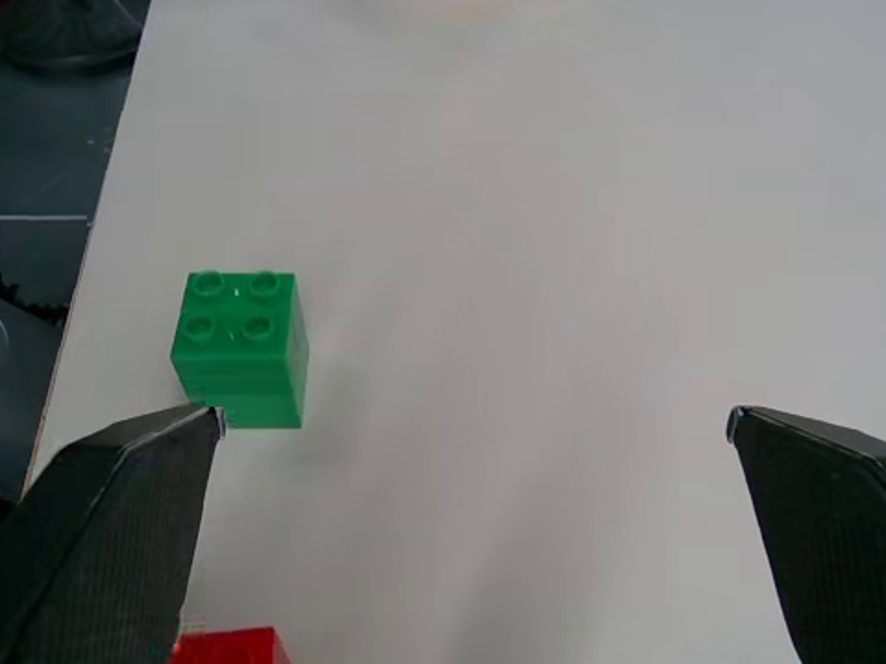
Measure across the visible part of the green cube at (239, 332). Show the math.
True size ≈ 4.5 cm
Edges: (239, 272), (239, 428)
Apparent size = 428 - 272 = 156 px
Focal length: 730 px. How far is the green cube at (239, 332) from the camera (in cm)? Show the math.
Depth = focal length × true size / apparent size = 730 × 4.5 / 156 = 21.1 cm
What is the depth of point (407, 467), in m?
0.21
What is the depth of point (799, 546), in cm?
8.4
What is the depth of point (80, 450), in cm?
7.3
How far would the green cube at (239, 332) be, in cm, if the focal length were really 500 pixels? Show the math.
Depth = focal length × true size / apparent size = 500 × 4.5 / 156 = 14.4 cm
